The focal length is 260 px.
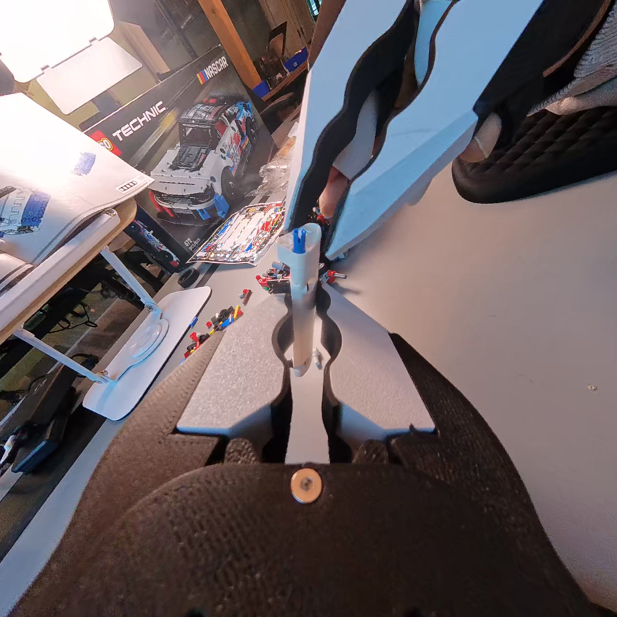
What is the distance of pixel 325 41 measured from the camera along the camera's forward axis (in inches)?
4.03

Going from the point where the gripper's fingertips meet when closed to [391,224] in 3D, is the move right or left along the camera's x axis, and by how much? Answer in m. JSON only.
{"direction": "right", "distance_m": 0.097}

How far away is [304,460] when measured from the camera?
182mm

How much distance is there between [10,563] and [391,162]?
0.482 metres

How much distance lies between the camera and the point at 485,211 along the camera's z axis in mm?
244

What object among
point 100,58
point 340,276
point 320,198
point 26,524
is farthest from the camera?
point 100,58

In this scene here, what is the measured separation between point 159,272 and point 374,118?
9.759 ft

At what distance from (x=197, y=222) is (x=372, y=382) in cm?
58.0

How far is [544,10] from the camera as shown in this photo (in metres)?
0.077

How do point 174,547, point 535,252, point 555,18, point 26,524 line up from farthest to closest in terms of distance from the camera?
point 26,524, point 535,252, point 555,18, point 174,547

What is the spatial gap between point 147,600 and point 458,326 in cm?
20.3

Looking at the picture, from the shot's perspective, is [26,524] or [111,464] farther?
[26,524]

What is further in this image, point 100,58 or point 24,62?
point 100,58

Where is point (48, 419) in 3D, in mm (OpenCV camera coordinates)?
(-368, 157, 366)

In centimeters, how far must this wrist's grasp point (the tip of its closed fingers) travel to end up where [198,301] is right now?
32.4

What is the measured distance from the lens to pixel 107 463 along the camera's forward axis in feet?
0.187

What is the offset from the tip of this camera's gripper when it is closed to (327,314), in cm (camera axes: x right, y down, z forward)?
(0.8, 1.7, -4.7)

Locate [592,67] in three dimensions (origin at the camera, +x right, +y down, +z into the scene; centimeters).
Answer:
(15.3, -13.0, 13.9)

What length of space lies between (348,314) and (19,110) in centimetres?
55.6

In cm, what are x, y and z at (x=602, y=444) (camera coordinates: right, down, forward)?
(13.6, 6.3, 11.9)

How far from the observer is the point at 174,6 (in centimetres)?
373.6

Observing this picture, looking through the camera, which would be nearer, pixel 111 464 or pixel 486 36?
pixel 111 464

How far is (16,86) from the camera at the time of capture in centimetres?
44.7

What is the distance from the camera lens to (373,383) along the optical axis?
2.99 inches

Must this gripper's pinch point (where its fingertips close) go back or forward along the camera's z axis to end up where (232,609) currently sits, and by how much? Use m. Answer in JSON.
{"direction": "back", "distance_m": 0.116}

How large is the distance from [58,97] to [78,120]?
0.037 metres

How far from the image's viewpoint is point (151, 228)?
0.506 meters
